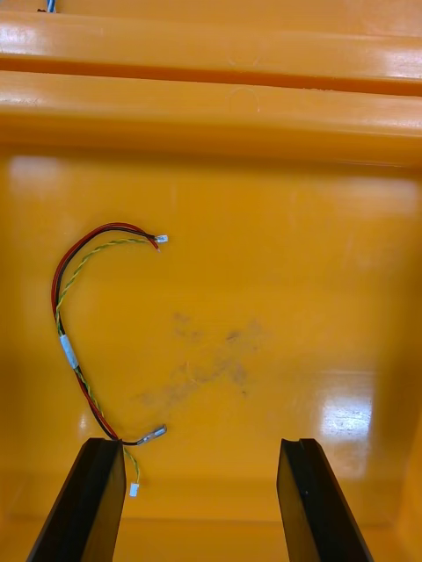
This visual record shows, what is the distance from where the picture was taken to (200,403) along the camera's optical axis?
0.774 feet

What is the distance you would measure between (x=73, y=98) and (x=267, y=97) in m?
0.072

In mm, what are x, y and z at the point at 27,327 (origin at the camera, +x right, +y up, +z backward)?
(-112, -30, -219)

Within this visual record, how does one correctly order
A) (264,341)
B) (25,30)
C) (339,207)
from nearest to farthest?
(25,30) < (339,207) < (264,341)

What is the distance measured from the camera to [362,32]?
180mm

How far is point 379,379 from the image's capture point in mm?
236

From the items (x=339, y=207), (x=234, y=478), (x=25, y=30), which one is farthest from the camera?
(x=234, y=478)

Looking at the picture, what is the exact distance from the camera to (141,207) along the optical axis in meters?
0.202

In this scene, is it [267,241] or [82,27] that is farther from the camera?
[267,241]

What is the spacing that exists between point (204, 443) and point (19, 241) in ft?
0.596

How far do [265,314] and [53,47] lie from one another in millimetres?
171

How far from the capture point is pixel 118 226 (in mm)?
204

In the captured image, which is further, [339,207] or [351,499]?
[351,499]

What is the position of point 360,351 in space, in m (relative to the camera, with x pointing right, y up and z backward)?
(0.105, -0.047, -0.230)

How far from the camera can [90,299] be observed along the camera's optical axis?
0.706ft

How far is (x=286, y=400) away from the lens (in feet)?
0.779

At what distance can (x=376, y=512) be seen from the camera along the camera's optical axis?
266mm

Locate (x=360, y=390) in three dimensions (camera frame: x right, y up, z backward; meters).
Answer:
(0.108, -0.076, -0.237)

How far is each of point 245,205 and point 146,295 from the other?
8.1 centimetres

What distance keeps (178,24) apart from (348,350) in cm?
20.4

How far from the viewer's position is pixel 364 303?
221 mm

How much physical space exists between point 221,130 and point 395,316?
0.168 m

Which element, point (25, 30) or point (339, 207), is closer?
point (25, 30)
